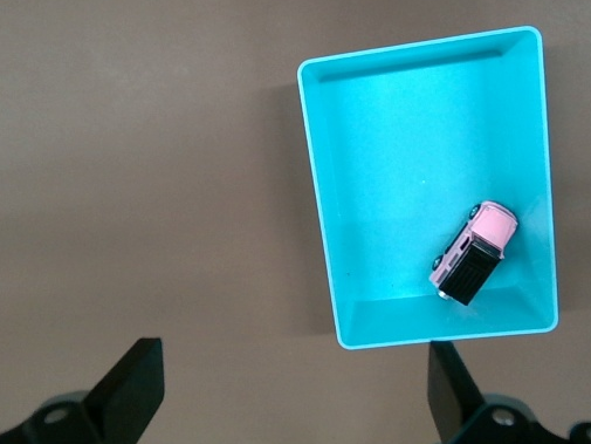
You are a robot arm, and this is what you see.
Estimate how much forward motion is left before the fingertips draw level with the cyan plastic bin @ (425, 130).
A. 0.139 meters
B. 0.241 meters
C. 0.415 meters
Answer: C
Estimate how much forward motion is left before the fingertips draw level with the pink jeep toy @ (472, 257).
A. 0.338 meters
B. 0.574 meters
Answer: A
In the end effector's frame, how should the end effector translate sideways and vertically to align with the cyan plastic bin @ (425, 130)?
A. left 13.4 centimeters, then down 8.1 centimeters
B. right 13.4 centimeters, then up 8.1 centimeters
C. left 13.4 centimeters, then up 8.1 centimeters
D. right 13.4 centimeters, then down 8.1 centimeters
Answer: B
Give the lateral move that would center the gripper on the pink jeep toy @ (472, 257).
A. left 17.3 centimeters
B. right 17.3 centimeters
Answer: B
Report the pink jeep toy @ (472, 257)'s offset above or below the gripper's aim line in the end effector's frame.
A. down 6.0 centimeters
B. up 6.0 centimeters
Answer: A
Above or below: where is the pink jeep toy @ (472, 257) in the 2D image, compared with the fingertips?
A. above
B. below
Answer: A
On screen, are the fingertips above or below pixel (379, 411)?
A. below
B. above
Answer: B
